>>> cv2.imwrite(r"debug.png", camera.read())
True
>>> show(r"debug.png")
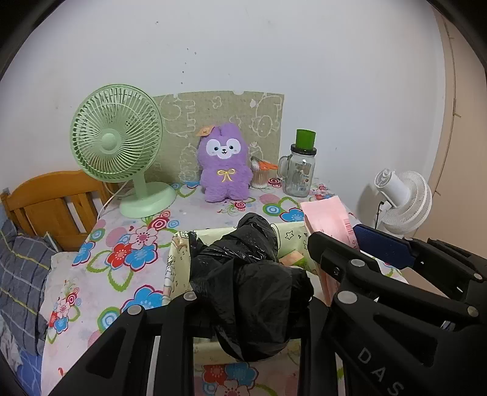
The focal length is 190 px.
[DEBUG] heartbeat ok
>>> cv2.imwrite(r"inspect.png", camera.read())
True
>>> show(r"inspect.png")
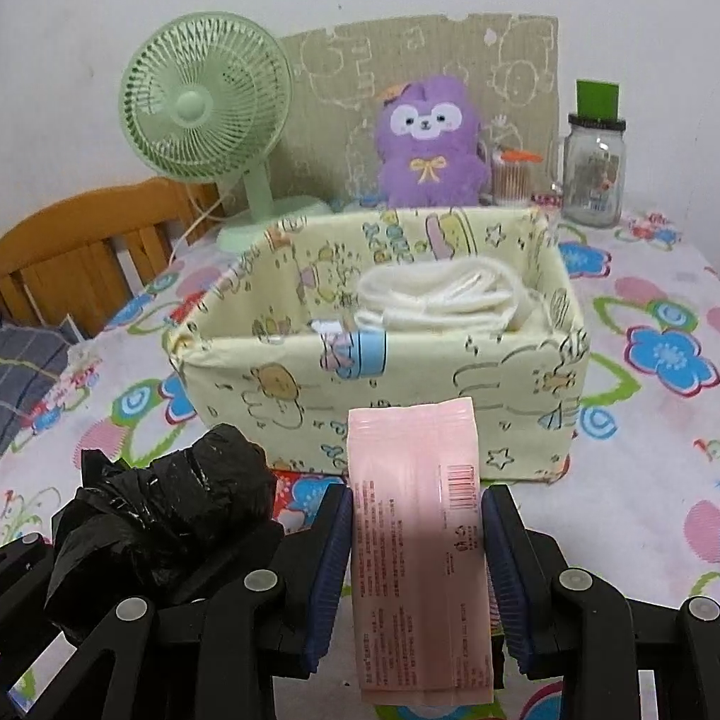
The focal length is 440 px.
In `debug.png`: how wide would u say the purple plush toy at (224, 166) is approx. 12.7 cm
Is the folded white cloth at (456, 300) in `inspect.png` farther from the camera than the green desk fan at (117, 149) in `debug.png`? no
